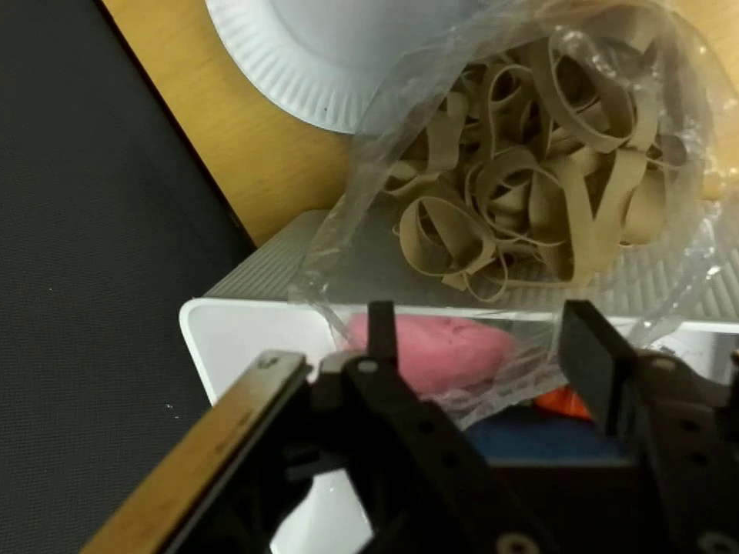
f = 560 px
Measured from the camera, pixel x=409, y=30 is 380 millimeters away.
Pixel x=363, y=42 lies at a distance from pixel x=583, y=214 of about 237 millimeters.
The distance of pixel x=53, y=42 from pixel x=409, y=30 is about 294 millimeters.
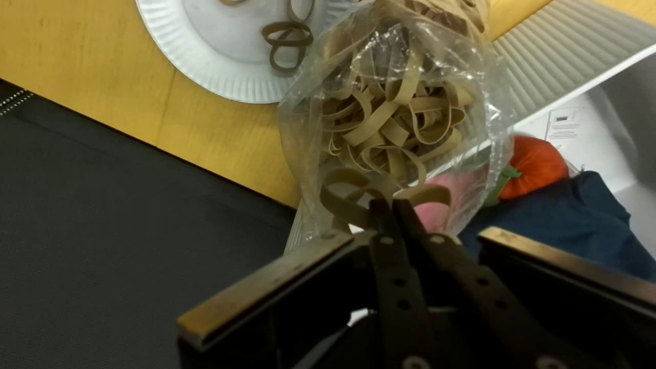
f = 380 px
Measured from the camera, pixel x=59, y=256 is 450 millimeters away.
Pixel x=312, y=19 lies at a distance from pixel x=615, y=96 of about 339 millimeters.
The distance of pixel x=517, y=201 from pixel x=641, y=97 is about 170 millimeters.
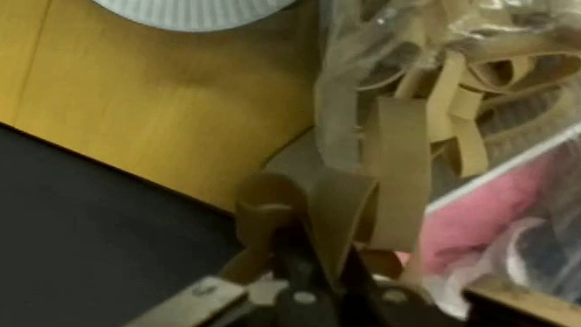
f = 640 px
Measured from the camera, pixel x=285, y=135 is 523 millimeters away.
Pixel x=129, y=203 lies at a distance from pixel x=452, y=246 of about 282 millimeters.
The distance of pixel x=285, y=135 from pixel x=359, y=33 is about 243 millimeters.
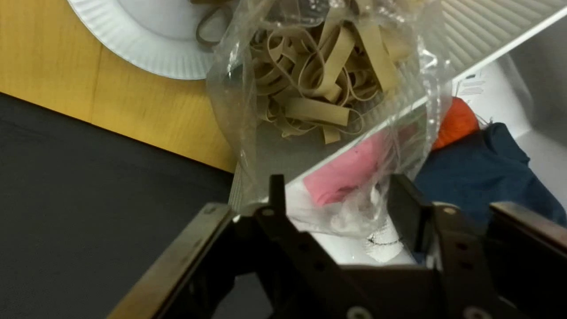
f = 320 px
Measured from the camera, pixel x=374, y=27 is 198 millimeters away.
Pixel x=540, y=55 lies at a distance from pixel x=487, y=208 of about 195 millimeters.
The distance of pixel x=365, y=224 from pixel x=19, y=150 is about 486 millimeters.
